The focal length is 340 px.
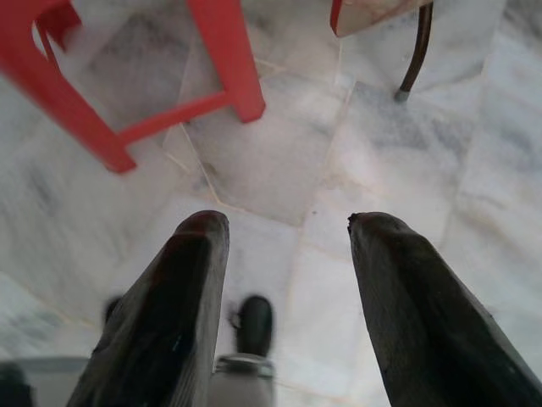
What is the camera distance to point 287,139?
0.690m

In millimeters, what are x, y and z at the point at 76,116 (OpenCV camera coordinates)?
(-264, -114, 460)

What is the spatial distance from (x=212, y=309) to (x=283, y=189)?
0.602 meters

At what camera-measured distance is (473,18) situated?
739 mm

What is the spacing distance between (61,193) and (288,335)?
520 mm

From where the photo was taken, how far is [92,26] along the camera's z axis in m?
0.747

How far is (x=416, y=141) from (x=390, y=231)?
2.246 ft

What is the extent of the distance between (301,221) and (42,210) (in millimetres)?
509

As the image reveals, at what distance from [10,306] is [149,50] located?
0.573 m

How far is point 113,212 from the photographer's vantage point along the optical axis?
66.6 centimetres

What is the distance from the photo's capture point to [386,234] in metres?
0.079

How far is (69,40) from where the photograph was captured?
2.434ft

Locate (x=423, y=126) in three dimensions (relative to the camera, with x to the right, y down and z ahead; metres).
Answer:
(0.313, -0.152, 0.700)

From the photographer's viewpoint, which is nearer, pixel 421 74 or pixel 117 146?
pixel 117 146

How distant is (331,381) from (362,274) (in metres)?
0.623

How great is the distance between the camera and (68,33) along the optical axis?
2.444 ft

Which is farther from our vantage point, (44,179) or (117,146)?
(44,179)

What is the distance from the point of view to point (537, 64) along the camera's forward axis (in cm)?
72.6

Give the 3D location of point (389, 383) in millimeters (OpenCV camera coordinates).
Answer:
(26, 40, 74)

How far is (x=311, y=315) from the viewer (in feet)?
2.101
